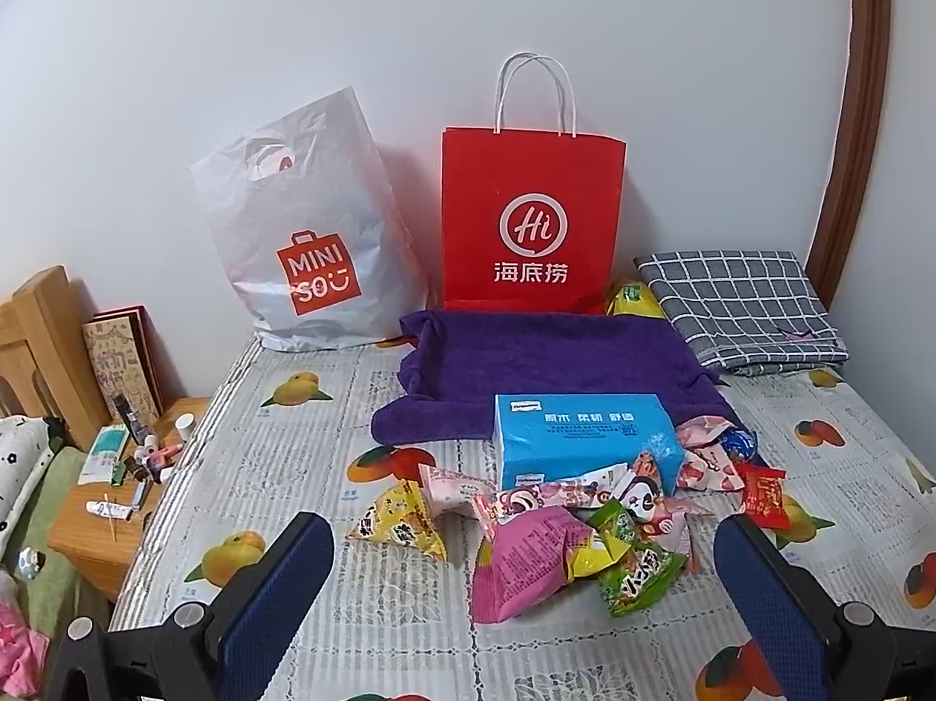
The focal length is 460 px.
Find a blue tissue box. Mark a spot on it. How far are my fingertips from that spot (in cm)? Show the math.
Where the fingertips would meet: pixel (522, 505), depth ≈ 13.1 cm
Blue tissue box: pixel (584, 439), depth ≈ 36.3 cm
Ahead = object depth - fingertip depth = 36.3 - 13.1 = 23.2 cm
Right of the fingertips ≈ 4.9 cm
Down from the fingertips ≈ 0.7 cm
Total distance = √(ahead² + right² + down²) = √(23.2² + 4.9² + 0.7²) = 23.7 cm
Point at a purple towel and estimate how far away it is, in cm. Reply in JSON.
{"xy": [555, 361], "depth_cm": 56.8}
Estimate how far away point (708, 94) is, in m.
0.550
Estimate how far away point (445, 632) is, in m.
0.273
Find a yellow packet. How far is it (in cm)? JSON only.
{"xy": [399, 524], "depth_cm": 30.6}
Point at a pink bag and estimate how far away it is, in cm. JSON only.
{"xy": [525, 561], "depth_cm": 27.1}
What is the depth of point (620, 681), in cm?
24.9
